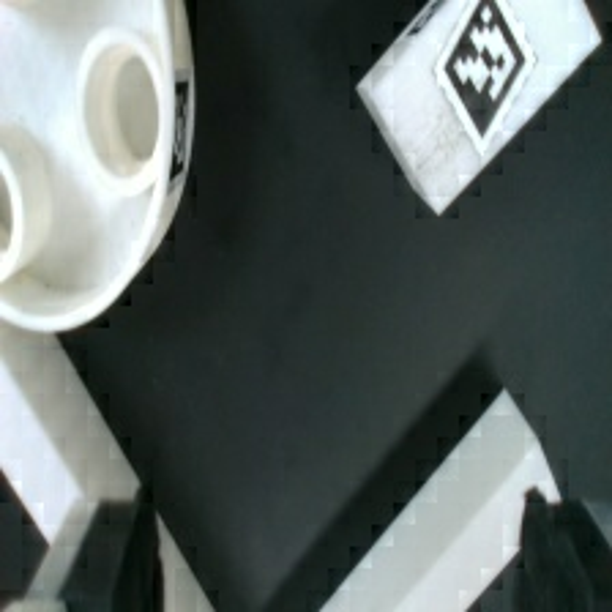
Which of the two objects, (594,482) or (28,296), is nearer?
(28,296)

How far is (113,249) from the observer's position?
0.586 feet

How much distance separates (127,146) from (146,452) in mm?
80

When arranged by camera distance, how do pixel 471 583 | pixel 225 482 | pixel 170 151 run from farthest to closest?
pixel 225 482, pixel 471 583, pixel 170 151

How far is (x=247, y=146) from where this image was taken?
0.183m

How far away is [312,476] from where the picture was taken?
210 mm

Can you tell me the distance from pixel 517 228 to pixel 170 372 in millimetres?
161

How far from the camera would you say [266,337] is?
0.197 metres

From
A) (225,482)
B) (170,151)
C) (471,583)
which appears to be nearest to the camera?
(170,151)

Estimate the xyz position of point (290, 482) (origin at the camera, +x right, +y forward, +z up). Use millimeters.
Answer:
(-9, 210, -50)

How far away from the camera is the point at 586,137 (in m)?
0.187

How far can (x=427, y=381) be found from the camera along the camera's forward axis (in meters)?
0.204

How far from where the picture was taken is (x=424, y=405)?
20.6 cm

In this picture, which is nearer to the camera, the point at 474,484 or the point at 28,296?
the point at 28,296

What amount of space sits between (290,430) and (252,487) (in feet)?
0.082

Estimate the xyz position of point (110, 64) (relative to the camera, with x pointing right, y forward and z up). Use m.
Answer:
(-0.074, 0.160, 0.049)

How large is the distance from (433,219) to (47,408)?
166 mm

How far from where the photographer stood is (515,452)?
0.614ft

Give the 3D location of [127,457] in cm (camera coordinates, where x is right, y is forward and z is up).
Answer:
(-8.6, 20.3, -4.1)

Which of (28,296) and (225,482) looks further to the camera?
(225,482)

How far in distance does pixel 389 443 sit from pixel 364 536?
0.101 feet

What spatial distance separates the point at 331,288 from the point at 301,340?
0.019 metres

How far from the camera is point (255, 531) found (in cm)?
21.3
